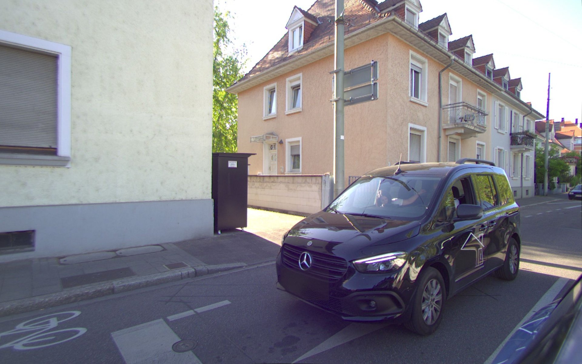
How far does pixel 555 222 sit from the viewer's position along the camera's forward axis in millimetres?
10994

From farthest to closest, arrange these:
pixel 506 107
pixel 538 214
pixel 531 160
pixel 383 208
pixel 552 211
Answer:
pixel 531 160 → pixel 506 107 → pixel 552 211 → pixel 538 214 → pixel 383 208

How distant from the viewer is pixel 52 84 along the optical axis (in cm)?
540

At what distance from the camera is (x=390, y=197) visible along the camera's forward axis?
16.0ft

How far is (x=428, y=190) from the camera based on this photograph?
479 centimetres

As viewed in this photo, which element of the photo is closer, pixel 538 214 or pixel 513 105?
pixel 538 214

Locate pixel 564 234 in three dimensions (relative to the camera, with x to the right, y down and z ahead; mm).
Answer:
(7937, 1527, 8608)

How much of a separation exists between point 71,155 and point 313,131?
11.3 meters

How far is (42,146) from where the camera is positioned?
533 centimetres

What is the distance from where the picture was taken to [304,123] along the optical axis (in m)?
15.8

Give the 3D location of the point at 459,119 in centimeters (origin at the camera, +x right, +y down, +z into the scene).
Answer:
(852, -277, 1483)

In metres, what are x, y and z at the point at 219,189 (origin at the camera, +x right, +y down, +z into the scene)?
(-1.65, 0.26, 7.29)

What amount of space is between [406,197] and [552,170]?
3721cm

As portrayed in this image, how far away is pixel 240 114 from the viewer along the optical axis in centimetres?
2073

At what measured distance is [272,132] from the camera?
696 inches

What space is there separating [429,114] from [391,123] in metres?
3.40

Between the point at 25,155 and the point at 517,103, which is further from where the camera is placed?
the point at 517,103

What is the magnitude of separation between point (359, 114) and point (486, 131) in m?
11.7

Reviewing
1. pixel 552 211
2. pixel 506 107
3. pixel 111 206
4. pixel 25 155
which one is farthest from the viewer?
pixel 506 107

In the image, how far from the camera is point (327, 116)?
14.6m

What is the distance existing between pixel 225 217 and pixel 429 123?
1137 centimetres

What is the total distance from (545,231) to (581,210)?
10.1 m

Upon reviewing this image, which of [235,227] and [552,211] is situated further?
[552,211]
